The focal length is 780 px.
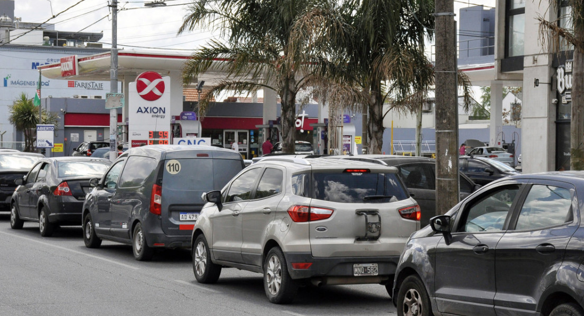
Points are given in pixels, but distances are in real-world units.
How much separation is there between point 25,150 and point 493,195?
54331 mm

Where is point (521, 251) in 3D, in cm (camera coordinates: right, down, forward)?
(174, 71, 587)

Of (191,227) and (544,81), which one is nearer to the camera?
(191,227)

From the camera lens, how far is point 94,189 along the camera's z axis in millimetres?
15225

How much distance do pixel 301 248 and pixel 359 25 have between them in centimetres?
1190

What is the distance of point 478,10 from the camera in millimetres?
64309

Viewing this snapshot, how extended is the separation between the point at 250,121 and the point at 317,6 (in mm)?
31929

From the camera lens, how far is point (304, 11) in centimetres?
2011

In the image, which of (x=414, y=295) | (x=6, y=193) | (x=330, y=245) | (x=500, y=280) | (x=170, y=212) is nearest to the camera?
(x=500, y=280)

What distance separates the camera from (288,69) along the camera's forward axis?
64.9ft

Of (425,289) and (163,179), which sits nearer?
(425,289)

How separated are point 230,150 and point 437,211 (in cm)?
367

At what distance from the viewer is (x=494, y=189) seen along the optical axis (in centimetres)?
664

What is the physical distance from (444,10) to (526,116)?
11.1 metres

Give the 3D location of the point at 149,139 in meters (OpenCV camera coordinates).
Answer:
(-3.93, -0.51, 21.46)

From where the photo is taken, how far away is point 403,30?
1998cm

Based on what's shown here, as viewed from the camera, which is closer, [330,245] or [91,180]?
[330,245]

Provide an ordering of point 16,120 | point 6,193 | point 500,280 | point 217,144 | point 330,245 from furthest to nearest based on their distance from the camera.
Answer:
point 16,120 → point 217,144 → point 6,193 → point 330,245 → point 500,280

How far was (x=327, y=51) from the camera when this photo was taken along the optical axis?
1998 centimetres

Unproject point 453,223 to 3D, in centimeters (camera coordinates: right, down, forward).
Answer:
(144, 58, 693)

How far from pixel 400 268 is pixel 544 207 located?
1.94 meters

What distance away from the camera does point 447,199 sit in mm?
11664

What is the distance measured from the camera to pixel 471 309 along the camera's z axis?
21.0 ft
